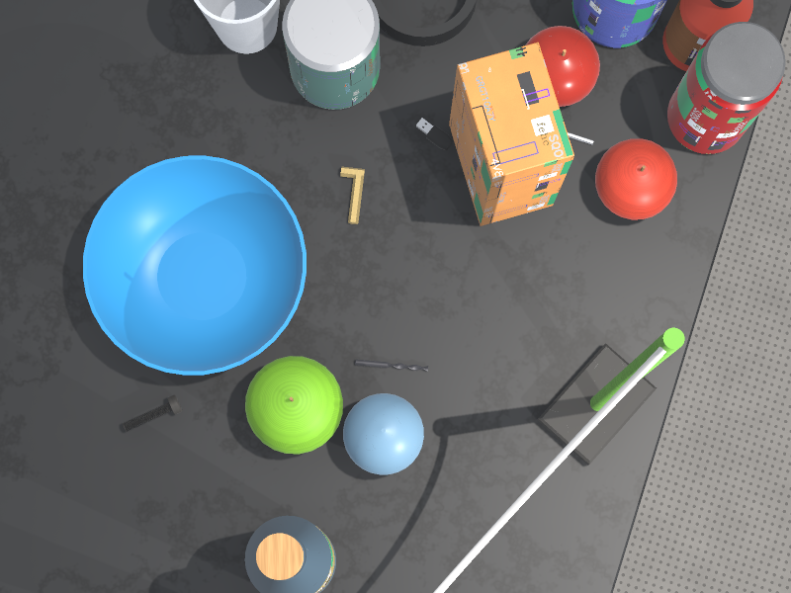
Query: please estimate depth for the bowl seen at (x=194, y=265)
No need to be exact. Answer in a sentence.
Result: The bowl seen at (x=194, y=265) lies at roughly 1.3 m from the camera.
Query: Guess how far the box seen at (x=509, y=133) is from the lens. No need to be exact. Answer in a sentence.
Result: In this image, the depth of the box seen at (x=509, y=133) is roughly 1.2 m.
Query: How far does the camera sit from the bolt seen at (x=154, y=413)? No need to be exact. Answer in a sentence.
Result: Looking through the camera, the bolt seen at (x=154, y=413) is about 1.3 m away.
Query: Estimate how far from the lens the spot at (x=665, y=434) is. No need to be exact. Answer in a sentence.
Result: The spot at (x=665, y=434) is at a depth of 2.3 m.
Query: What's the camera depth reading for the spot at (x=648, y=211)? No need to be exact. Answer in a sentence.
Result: The distance between the lens and the spot at (x=648, y=211) is 1.3 m.
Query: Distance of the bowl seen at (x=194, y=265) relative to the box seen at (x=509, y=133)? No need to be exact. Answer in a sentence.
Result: The straight-line distance between the box seen at (x=509, y=133) and the bowl seen at (x=194, y=265) is 0.3 m.
